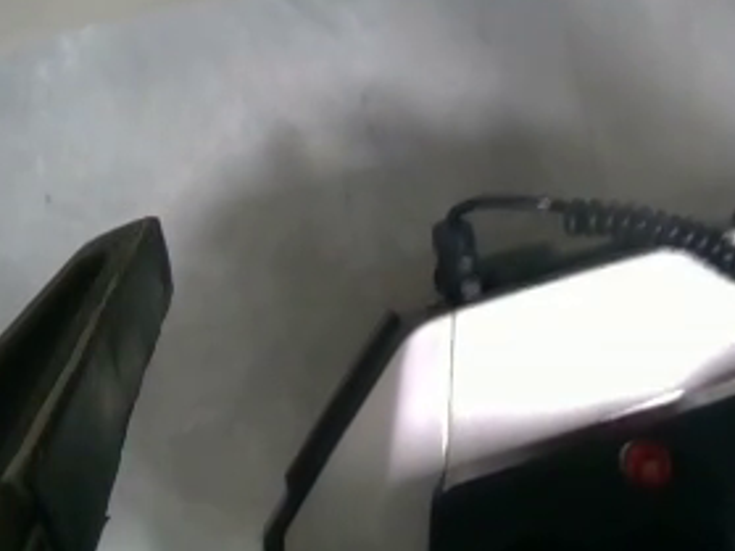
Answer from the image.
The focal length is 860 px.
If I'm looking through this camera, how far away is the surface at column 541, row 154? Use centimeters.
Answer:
Roughly 72 cm from the viewpoint.
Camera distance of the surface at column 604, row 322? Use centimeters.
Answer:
48 cm.
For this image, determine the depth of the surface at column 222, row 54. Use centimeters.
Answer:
Somewhere near 68 cm.
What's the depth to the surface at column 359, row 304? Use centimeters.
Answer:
Depth: 71 cm.
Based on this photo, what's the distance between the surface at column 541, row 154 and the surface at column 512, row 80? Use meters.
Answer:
approx 0.07 m
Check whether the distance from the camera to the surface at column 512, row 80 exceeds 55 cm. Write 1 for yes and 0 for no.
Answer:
1
